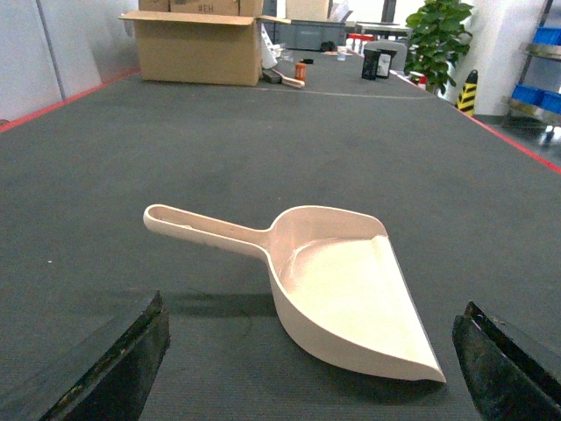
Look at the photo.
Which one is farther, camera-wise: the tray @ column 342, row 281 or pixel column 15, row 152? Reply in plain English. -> That would be pixel column 15, row 152.
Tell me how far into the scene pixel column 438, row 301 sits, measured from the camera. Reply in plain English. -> Pixel column 438, row 301 sits about 404 mm away.
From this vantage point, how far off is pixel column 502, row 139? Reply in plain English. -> I'd say 969 mm.
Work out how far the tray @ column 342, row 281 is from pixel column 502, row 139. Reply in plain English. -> Roughly 820 mm.
